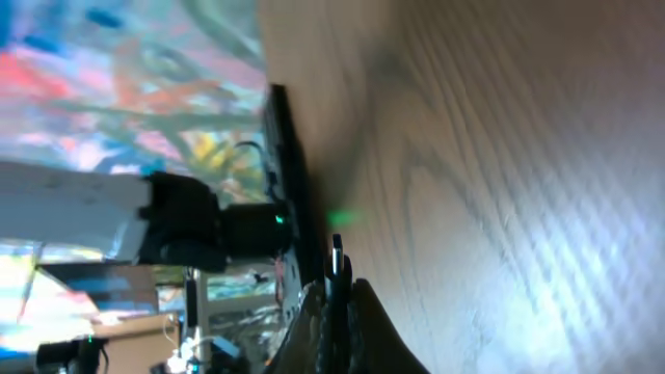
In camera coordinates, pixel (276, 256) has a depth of 0.361 m.
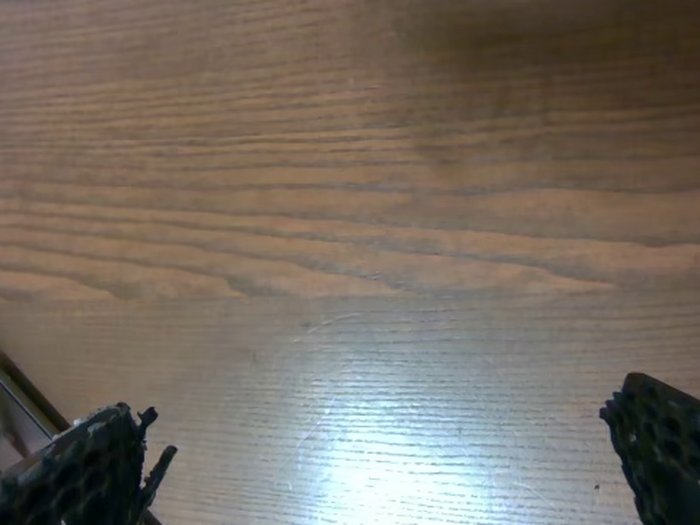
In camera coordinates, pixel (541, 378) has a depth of 0.240 m.
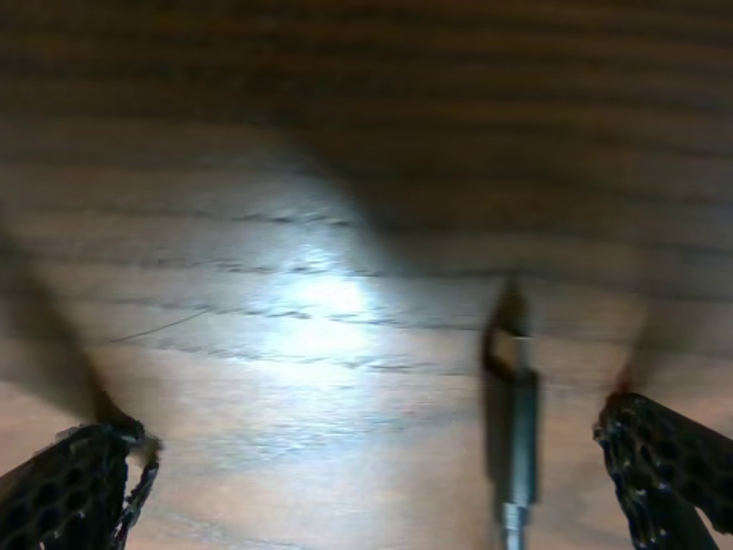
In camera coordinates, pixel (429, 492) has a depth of 0.113 m.
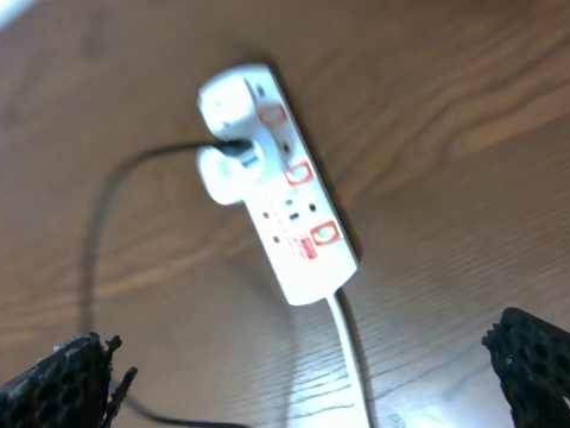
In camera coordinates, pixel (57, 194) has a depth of 0.430 m.
